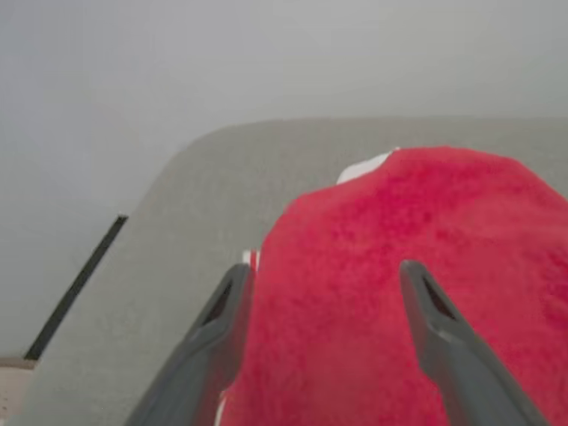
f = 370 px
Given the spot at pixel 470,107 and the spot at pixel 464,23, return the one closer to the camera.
spot at pixel 464,23
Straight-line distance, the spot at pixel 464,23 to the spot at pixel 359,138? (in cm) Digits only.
16
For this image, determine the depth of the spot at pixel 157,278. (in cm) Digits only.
29
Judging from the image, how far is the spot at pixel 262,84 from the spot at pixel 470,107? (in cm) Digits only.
25
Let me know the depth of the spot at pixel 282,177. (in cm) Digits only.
35
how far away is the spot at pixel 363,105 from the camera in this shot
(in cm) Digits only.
44
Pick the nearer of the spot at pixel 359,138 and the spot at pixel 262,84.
spot at pixel 359,138
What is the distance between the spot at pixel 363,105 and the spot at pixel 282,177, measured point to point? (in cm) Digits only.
16
